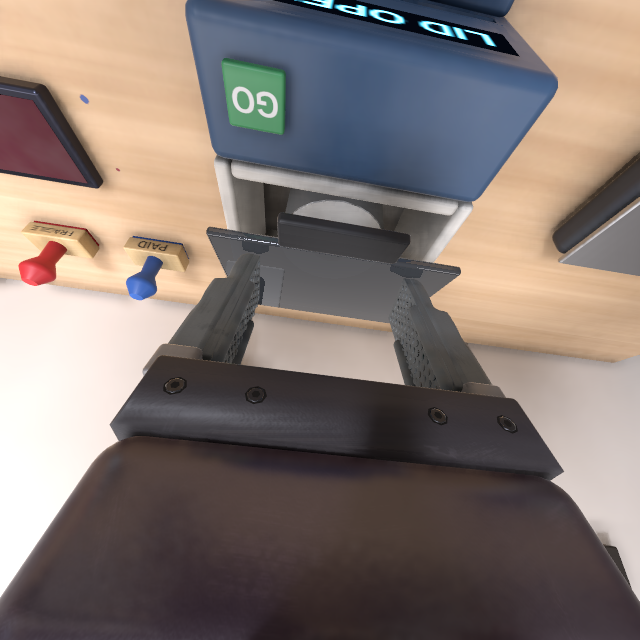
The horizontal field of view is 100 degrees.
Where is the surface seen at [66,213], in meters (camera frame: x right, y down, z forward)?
(-0.256, -0.107, 0.271)

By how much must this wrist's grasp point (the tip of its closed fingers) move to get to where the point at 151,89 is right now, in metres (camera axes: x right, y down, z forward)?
(-0.114, -0.132, 0.021)

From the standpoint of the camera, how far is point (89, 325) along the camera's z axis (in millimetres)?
370

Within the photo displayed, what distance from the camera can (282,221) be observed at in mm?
115

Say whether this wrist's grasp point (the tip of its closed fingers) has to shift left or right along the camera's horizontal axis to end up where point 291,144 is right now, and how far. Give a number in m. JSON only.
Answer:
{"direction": "left", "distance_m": 0.017}

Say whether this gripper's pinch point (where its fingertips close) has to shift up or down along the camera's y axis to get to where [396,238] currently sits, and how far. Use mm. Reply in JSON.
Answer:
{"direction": "up", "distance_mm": 18}

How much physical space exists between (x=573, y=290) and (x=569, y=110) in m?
0.22

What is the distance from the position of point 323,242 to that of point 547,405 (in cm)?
46.6

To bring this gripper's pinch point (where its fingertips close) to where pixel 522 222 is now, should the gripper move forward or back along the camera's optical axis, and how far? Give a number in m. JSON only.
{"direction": "forward", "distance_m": 0.083}

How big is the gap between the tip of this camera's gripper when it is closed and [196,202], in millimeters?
176

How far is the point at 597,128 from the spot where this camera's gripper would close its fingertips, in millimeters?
203

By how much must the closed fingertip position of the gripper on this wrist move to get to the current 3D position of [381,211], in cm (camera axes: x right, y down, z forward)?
(3.5, -5.3, 2.3)

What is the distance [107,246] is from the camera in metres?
0.31

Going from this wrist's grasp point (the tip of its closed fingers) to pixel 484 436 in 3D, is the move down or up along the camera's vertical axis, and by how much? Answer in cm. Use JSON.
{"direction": "down", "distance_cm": 4.5}

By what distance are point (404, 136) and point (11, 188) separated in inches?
13.96

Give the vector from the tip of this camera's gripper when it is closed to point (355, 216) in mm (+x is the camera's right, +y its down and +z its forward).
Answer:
(16, -44, 7)

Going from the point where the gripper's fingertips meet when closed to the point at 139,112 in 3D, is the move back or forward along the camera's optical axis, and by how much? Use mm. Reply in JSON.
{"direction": "forward", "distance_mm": 34}

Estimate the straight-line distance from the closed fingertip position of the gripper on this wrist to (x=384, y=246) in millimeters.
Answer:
42

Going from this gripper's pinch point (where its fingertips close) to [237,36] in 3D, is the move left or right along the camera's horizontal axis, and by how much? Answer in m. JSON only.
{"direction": "left", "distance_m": 0.032}

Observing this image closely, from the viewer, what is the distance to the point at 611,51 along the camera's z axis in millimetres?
142
